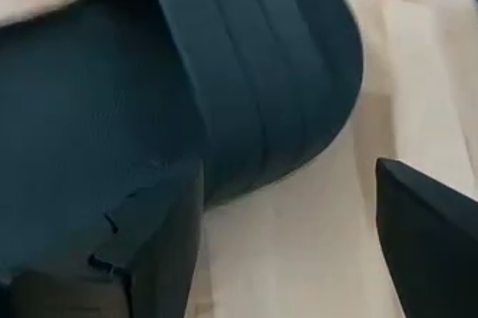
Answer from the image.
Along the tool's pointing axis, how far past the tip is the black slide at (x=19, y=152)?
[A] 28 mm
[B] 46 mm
B
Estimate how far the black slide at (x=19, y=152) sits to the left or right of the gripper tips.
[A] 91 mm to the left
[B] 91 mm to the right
A
